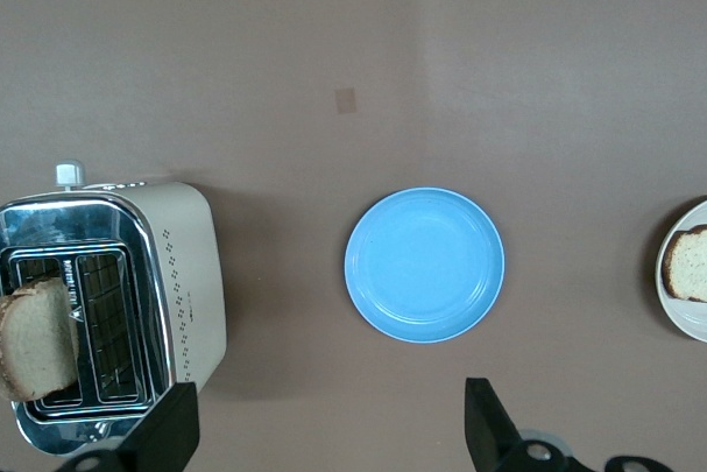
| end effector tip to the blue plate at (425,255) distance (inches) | 16.5 |
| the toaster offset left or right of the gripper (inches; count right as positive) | -7.6 |
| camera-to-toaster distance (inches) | 15.4 |
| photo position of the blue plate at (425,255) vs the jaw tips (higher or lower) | higher |
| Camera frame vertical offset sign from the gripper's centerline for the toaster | up |
